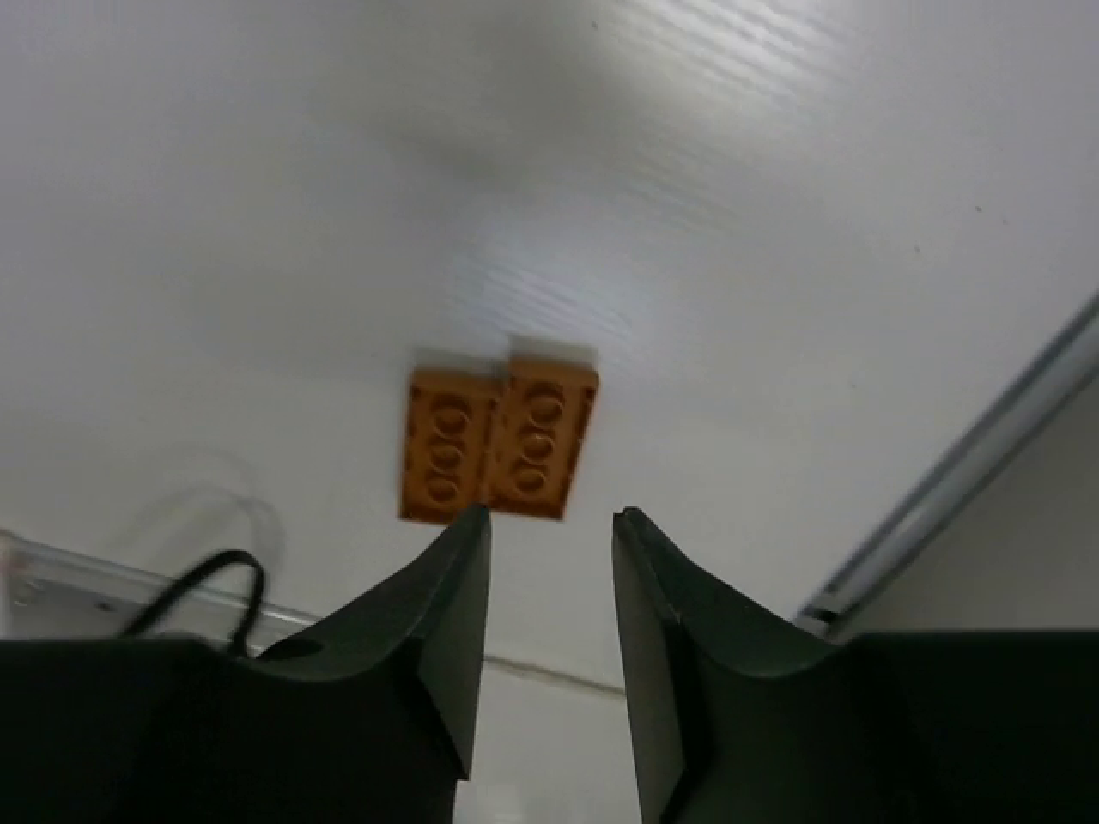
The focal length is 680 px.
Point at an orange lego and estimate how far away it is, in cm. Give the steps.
Position in the image: (452, 404)
Opposite edges: (405, 442), (487, 454)
Size in the image = √((487 - 405)² + (454 - 442)²) = 83 px
Physical size ≈ 3.0 cm
Distance = focal length · physical size / size in the image = 680 · 3.0 / 83 = 24.6 cm
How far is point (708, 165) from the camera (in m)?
0.198
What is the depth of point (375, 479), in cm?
26.5
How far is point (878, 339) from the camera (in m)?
0.231
